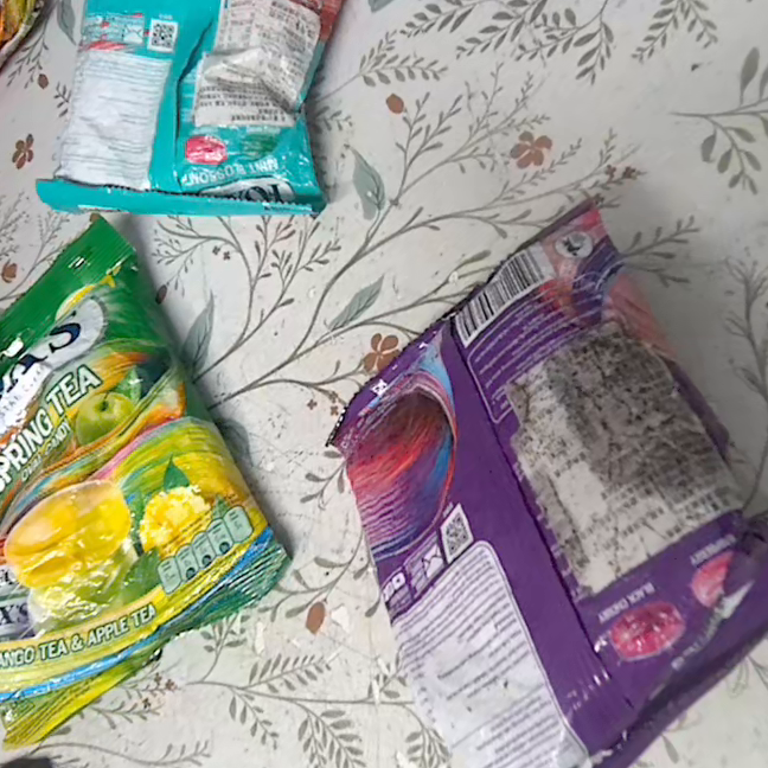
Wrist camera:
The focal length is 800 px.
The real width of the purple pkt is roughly 4 inches.
